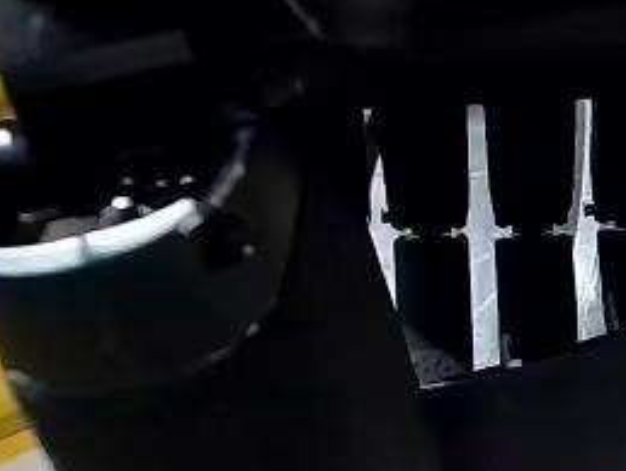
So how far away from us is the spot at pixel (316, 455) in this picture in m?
0.064
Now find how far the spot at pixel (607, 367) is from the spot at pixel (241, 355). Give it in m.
0.043
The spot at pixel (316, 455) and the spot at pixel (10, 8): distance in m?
0.044
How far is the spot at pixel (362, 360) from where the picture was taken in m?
0.065
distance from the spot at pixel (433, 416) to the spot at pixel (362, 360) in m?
0.017
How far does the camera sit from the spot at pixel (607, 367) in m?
0.079
